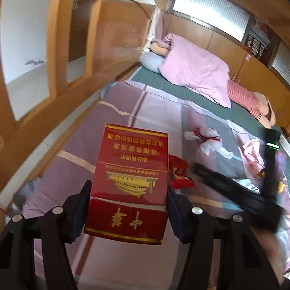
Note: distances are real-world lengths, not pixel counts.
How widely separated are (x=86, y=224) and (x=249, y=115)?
1207 millimetres

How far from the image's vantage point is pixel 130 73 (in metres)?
0.693

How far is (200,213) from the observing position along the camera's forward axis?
75 mm

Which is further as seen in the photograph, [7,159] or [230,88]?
[230,88]

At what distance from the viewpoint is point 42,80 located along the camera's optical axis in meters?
1.070

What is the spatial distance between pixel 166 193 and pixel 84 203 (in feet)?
0.195

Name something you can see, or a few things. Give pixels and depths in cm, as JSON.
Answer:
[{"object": "red cigarette box", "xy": [129, 181], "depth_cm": 10.2}, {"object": "bed", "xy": [151, 108], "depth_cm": 48.1}]

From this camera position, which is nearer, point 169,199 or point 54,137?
point 169,199

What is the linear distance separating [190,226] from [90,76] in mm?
388

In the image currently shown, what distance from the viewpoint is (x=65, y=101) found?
0.272 metres

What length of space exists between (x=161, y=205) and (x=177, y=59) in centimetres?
80.0

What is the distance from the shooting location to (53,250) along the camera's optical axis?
4.1cm

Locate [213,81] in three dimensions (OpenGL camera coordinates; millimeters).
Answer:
(414, 370, -733)

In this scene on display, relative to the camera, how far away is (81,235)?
177 mm

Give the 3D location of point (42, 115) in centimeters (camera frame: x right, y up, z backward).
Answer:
(-18.3, 5.4, -21.1)

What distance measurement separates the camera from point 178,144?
394 mm

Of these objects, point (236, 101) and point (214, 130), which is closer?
point (214, 130)

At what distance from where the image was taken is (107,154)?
10.8 centimetres
